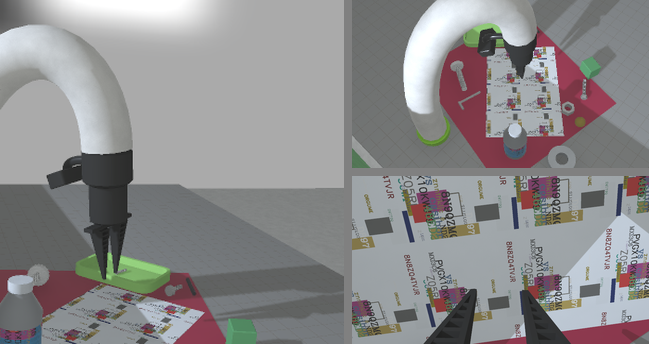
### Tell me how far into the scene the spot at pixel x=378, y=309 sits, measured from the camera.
0.25 m

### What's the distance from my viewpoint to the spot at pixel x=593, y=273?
0.25 m

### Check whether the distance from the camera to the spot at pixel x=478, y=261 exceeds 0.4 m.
nope

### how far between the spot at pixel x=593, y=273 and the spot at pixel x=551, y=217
0.07 m

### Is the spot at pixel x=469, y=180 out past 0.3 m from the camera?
nope

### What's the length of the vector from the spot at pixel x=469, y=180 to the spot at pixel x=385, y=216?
0.07 m

